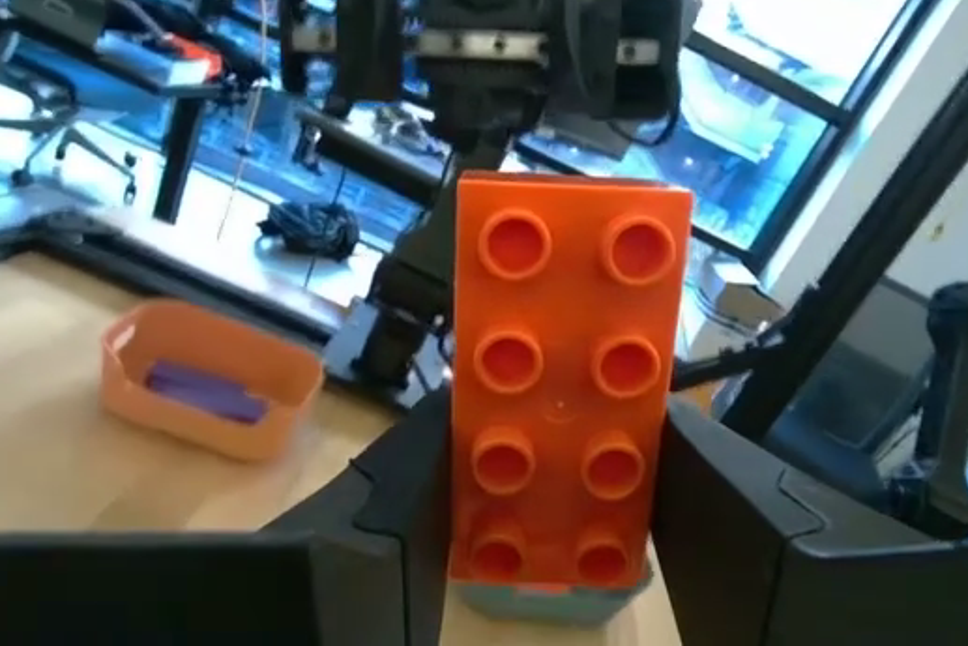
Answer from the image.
1. If the fingers spread to 3 inches, is the oblong red-orange block near (x=562, y=364) too wide for them?
(1) Yes
(2) No
2
2. If you use the oblong red-orange block near (x=562, y=364) as a reference, is the purple block near (x=205, y=382) on the left or the right in the photo?
(1) left
(2) right
1
